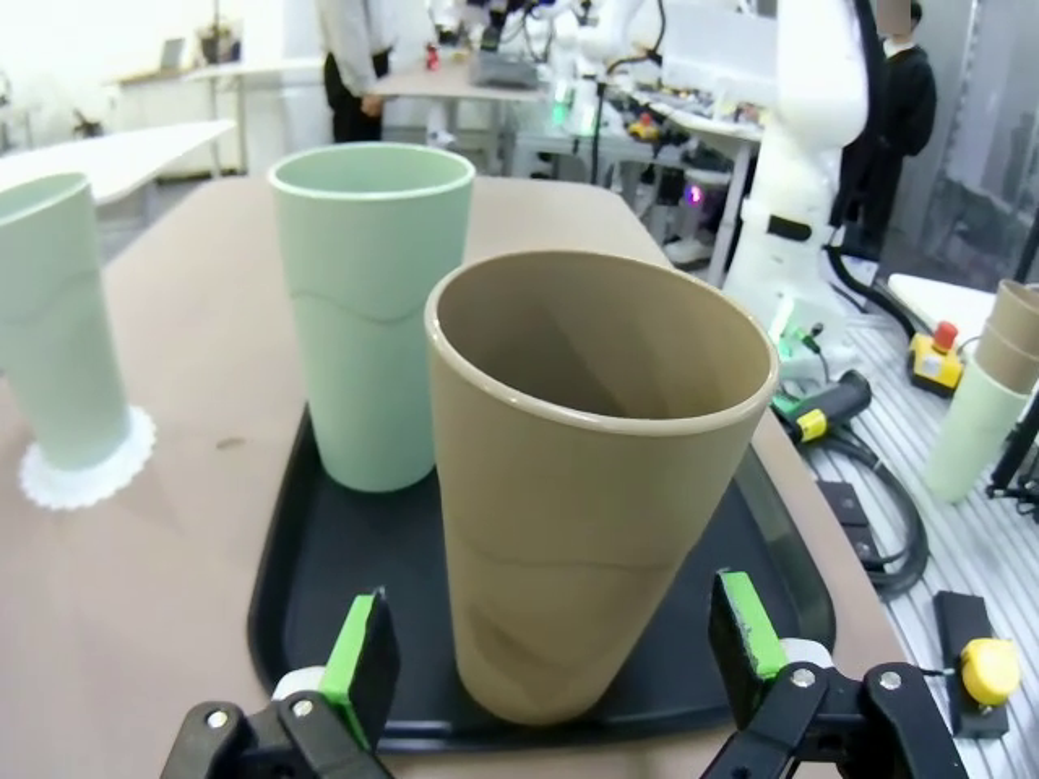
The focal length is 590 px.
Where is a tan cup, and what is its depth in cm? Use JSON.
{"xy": [604, 388], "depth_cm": 18.9}
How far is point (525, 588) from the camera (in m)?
0.142
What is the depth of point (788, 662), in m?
0.094
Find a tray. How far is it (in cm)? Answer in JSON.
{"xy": [341, 542], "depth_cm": 26.9}
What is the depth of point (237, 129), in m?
3.284
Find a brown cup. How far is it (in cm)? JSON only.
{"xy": [1015, 312], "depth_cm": 42.1}
